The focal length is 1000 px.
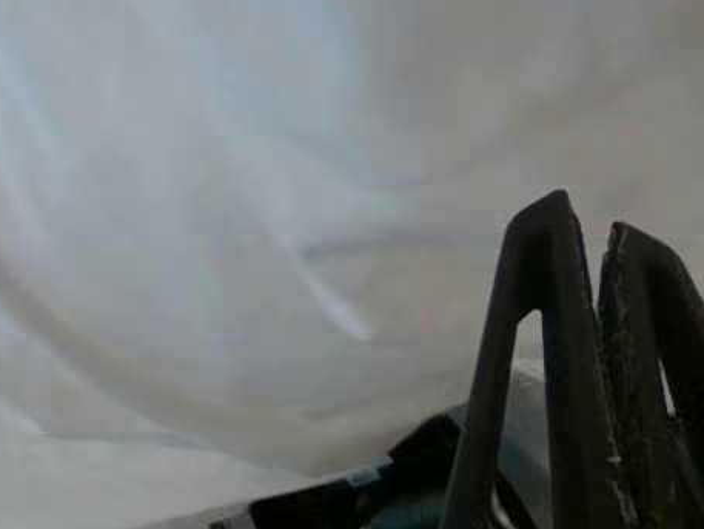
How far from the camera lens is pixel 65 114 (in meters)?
0.29

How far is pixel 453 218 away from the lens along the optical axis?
290 millimetres

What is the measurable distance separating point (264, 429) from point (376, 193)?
171mm

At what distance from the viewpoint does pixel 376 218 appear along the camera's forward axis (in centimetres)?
29.6

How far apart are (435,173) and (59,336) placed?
166 mm

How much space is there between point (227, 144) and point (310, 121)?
0.090 feet

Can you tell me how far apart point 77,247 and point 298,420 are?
0.13 metres

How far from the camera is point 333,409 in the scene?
411mm

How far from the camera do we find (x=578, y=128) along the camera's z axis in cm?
24.9

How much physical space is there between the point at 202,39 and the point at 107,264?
0.10 meters

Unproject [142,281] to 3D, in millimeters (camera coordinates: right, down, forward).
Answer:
(-66, 6, 340)

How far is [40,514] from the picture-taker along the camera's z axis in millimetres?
532

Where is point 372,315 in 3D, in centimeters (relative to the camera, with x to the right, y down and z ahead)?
(0.8, 1.7, 34.1)

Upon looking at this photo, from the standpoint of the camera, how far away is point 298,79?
0.26m

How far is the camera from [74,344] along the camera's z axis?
14.83 inches

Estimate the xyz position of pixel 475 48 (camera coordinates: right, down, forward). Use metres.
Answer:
(0.030, -0.052, 0.242)

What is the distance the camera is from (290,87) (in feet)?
0.87

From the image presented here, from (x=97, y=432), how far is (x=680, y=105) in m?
0.29
